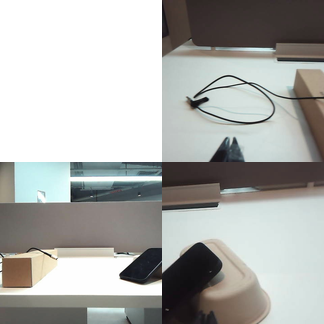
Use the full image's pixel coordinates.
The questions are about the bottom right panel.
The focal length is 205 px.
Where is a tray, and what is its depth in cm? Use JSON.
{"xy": [237, 294], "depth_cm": 25.7}
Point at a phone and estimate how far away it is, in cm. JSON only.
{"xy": [169, 297], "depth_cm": 26.8}
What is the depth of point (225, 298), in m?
0.253
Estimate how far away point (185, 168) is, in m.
0.748
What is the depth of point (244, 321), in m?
0.264
